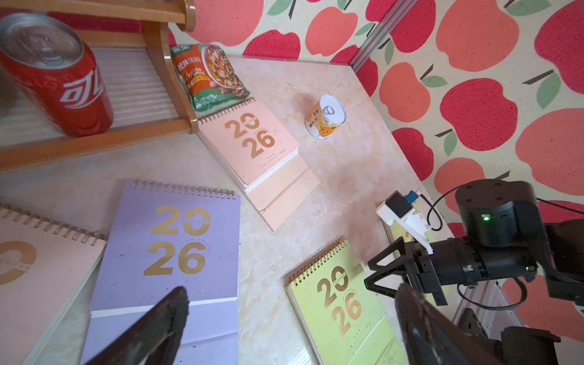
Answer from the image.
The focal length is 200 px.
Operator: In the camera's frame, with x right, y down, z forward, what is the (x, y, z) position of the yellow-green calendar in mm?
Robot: 83, 200, 329
